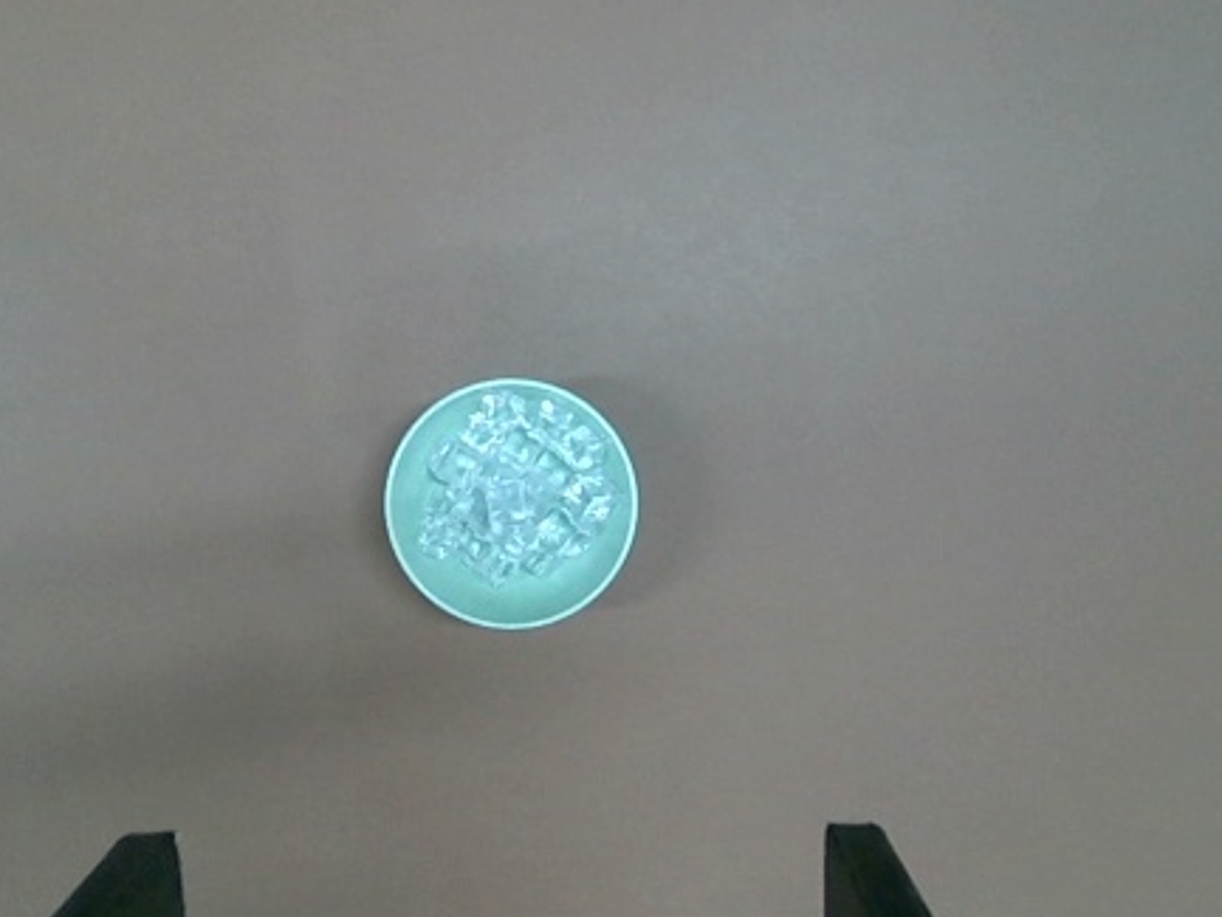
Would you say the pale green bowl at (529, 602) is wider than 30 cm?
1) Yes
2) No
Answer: 2) No
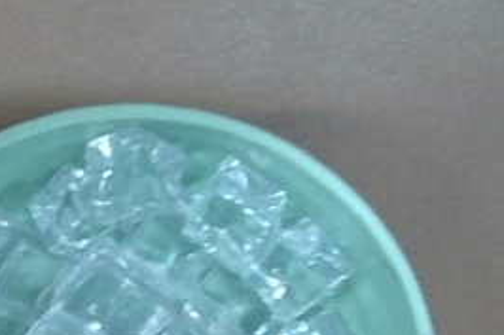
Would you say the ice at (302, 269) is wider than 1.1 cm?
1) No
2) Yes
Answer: 2) Yes
